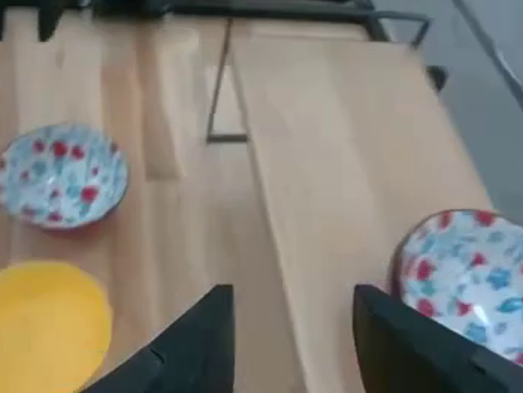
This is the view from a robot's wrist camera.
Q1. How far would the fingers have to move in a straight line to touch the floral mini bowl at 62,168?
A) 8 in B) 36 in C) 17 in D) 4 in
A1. C

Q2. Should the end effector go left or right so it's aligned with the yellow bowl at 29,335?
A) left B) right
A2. A

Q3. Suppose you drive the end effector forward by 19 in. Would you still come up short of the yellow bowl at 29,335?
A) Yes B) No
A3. B

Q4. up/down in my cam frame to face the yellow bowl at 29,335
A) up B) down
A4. B

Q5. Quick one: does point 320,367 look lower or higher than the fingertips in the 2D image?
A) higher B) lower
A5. B

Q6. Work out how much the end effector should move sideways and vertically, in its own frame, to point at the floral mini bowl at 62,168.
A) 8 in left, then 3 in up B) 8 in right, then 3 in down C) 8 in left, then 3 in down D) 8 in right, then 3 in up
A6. C

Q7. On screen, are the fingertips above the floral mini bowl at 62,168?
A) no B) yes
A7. A

